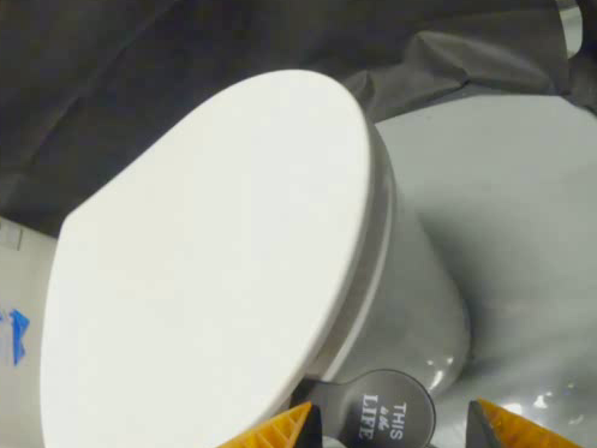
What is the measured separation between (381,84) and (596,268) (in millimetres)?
713

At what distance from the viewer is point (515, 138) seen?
608 millimetres

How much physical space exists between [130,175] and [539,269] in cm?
52.1

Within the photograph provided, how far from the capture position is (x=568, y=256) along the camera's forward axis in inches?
16.74

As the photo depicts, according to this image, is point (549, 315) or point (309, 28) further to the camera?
point (309, 28)

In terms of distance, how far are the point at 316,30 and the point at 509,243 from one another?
2.268 feet

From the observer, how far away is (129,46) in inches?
29.24

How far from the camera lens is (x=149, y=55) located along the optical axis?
0.783 metres

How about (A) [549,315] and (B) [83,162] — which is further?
(B) [83,162]

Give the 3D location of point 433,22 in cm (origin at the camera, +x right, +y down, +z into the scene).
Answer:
(25.9, -52.4, 71.0)

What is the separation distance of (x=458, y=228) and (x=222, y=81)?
695mm

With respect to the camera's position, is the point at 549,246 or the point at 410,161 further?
the point at 410,161

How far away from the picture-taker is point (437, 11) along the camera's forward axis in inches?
26.83

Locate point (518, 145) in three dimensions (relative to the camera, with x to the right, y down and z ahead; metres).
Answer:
(0.379, -0.170, 0.596)

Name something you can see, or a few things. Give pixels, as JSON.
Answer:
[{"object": "white ceramic toilet bowl", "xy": [417, 298]}]

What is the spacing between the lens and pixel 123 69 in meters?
0.790

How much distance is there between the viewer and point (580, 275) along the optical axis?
399 mm

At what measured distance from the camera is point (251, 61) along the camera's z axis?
0.861m
